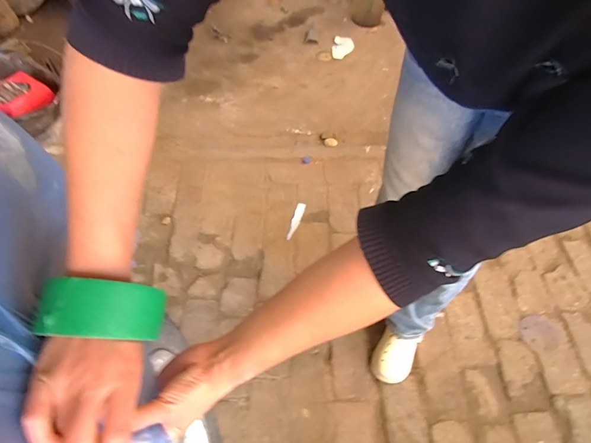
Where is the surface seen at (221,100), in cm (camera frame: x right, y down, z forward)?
(-33.9, -55.8, 158.4)

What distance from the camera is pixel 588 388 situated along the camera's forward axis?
1.007 meters

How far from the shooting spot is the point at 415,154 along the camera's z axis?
663 mm

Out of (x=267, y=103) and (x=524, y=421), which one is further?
(x=267, y=103)

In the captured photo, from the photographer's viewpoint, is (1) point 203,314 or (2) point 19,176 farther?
(1) point 203,314

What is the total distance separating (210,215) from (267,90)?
721 millimetres

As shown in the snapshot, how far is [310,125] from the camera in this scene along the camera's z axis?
5.034ft

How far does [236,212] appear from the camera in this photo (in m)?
1.324

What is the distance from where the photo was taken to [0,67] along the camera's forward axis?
1.497 metres

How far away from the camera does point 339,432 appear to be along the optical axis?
94.8cm

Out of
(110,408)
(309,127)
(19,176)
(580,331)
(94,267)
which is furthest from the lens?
(309,127)

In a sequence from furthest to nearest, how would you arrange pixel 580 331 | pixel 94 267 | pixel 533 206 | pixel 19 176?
pixel 580 331 > pixel 19 176 > pixel 94 267 > pixel 533 206

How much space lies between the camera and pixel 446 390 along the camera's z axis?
3.315 feet

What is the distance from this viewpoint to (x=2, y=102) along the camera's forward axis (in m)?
1.395

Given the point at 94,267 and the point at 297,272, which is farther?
the point at 297,272

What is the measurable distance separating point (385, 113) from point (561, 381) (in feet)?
3.864

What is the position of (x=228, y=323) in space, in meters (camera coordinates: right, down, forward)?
(-0.217, 0.329, 1.113)

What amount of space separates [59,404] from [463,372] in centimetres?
109.1

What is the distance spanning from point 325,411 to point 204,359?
74.6 cm

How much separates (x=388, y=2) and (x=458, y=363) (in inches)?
41.82

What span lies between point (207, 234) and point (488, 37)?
1.160m

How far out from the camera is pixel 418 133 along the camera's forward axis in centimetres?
62.2

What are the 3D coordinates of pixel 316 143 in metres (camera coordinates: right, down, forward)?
(0.091, -0.339, 1.486)
